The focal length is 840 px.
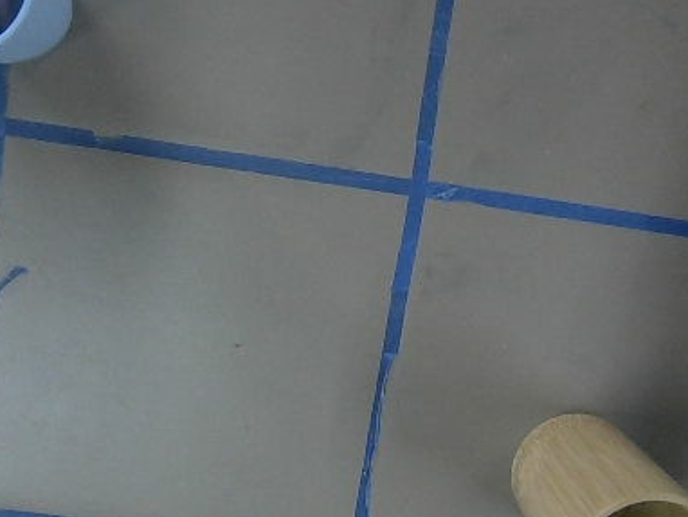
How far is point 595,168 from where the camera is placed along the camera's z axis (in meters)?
0.495

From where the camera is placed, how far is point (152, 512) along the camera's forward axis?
0.519 metres

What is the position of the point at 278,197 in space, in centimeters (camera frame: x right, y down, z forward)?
(-3.8, -3.6, 49.5)

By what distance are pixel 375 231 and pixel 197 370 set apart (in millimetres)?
137

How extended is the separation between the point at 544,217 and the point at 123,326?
10.23 inches

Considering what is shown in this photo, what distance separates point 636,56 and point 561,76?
4.5cm

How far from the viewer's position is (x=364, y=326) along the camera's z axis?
505 mm

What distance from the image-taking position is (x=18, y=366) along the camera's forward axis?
0.506 meters

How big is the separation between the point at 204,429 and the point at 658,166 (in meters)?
0.316

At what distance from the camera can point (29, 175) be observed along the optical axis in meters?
0.491

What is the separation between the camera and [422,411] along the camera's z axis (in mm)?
513

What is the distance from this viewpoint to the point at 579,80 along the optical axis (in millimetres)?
488

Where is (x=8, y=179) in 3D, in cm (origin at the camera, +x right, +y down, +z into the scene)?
(-19.3, -4.5, 49.2)

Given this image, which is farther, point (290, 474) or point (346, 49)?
point (290, 474)

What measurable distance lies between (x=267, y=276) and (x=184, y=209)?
6.2 cm

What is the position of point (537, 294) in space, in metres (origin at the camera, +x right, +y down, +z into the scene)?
(0.117, 0.022, 0.504)

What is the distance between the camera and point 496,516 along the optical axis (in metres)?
0.522

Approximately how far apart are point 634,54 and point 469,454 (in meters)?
0.258

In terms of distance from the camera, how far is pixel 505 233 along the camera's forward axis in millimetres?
499
